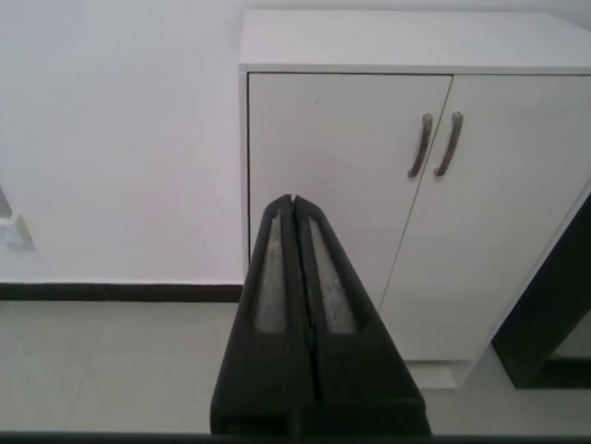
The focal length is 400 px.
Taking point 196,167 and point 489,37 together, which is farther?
point 196,167

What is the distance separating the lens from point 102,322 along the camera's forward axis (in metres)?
1.081

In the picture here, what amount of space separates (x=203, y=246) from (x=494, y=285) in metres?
0.659

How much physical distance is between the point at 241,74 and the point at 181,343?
814 millimetres

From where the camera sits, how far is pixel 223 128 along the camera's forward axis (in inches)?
32.57

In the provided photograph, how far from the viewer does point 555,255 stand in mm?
900

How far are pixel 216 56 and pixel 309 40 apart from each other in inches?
10.21

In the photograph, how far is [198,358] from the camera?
1034 millimetres

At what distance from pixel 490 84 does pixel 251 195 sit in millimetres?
332

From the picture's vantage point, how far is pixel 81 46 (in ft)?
2.301

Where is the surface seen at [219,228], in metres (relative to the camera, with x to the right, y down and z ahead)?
(-0.191, 0.017, 1.002)

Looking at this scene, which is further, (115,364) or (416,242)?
(115,364)

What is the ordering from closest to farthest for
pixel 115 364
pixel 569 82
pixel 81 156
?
pixel 569 82 → pixel 81 156 → pixel 115 364

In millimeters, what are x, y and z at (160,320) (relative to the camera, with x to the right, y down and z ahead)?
(-380, 275, 1105)

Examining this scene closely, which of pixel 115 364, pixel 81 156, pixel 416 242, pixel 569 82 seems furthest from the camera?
pixel 115 364

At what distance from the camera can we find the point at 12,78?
0.722 m

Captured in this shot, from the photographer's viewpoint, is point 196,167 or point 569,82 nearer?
point 569,82

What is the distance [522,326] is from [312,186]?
728mm

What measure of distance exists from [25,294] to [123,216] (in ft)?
1.442

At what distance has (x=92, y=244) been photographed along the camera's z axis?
100.1 cm

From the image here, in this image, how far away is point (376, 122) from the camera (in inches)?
20.94

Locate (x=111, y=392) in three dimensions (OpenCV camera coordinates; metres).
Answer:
(-0.449, 0.417, 0.944)

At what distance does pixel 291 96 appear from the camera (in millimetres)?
493
